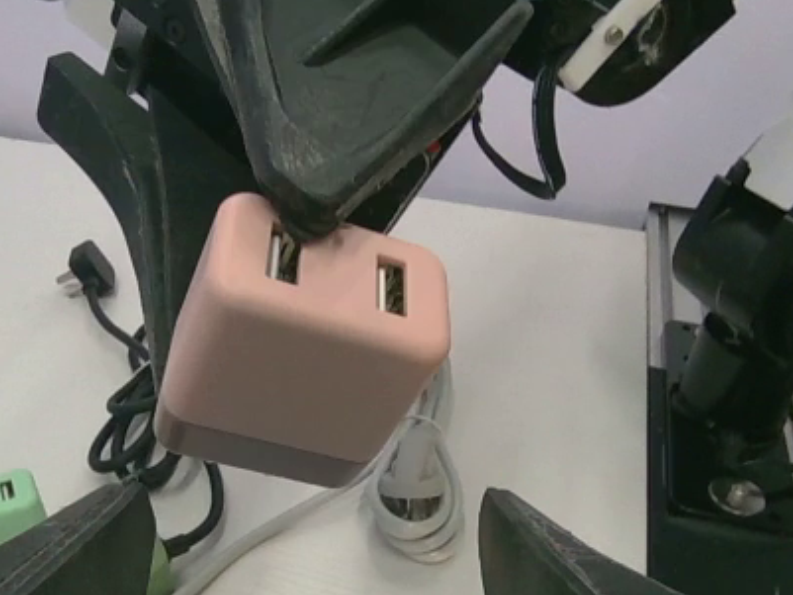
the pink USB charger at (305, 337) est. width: 4.0 cm.
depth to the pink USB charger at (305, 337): 11.3 cm.
